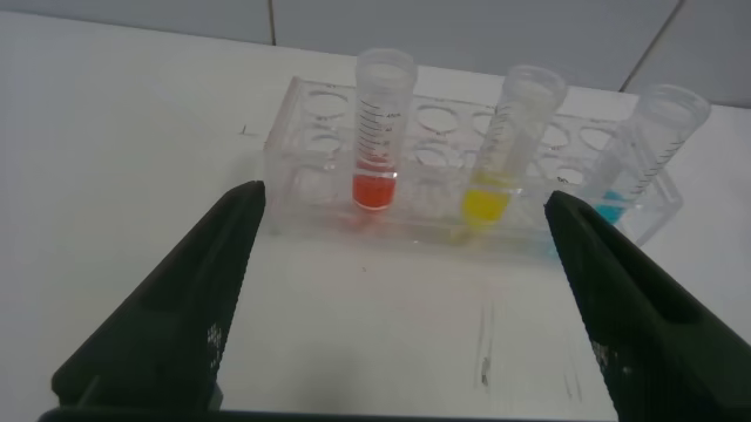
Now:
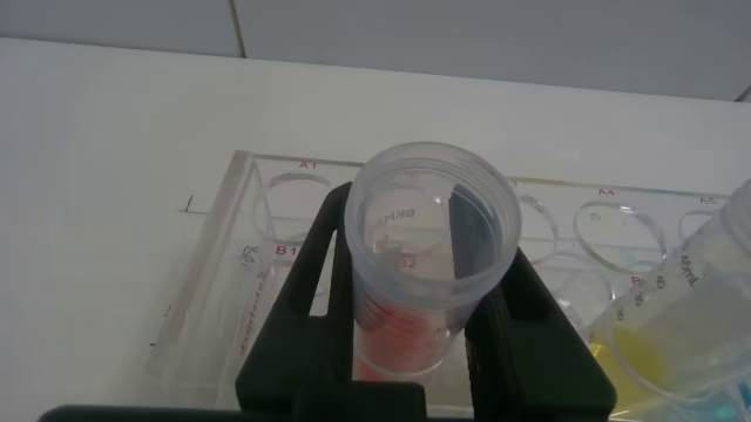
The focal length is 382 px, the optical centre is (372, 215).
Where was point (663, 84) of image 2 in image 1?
[569, 77]
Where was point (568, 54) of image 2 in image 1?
[501, 52]
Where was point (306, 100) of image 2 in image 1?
[317, 75]
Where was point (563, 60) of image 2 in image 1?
[498, 56]
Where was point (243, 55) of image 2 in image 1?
[274, 43]
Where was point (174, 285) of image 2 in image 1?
[236, 172]
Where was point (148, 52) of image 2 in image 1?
[202, 38]
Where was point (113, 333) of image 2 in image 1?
[201, 193]
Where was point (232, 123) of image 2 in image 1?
[266, 86]
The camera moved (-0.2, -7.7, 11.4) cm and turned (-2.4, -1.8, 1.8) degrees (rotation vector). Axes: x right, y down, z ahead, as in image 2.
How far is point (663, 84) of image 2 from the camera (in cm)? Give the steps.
Same point in image 1: (569, 77)
Lens distortion: small
With the camera's turn undone = (569, 77) rotated by (2.4, 1.8, -1.8) degrees = (583, 50)
Parallax in x = 583 − 663 = -80 px
Pixels from centre = 583 − 372 = 211 px
Depth = (focal length × move right − pixels from centre × move ahead) / parallax = (382 × (-0.2) − 211 × 11.4) / (-80) = (-76.4 − 2405.4) / (-80) = -2481.8 / (-80) = 31.0 cm
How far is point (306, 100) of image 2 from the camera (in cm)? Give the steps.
Same point in image 1: (317, 75)
Lens distortion: small
With the camera's turn undone = (317, 75) rotated by (2.4, 1.8, -1.8) degrees = (324, 59)
Parallax in y = 59 − 100 = -41 px
Pixels from centre = 59 − 215 = -156 px
Depth = (focal length × move down − pixels from centre × move ahead) / parallax = (382 × (-7.7) − (-156) × 11.4) / (-41) = (-2941.4 − (-1778.4)) / (-41) = -1163 / (-41) = 28.4 cm
